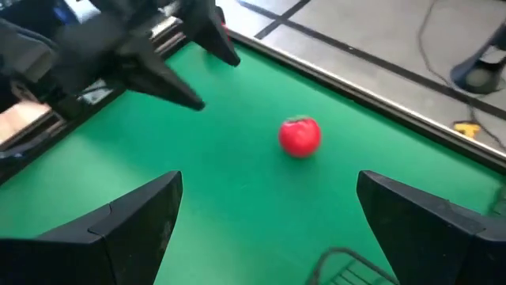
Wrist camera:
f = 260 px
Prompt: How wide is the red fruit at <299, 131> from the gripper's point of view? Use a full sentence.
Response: A gripper closing on the red fruit at <299, 131> needs an opening of about 2.7 inches.

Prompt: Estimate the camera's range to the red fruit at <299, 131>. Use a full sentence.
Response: Along the camera's viewing axis, the red fruit at <299, 131> is 15.9 inches out.

